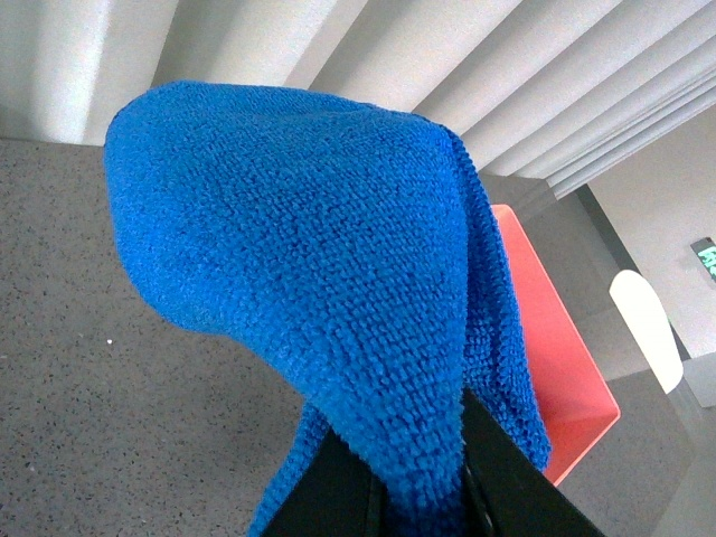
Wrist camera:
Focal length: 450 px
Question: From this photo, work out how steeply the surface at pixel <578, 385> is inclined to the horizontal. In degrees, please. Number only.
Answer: 86

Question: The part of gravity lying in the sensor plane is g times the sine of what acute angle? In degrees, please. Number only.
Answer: 48

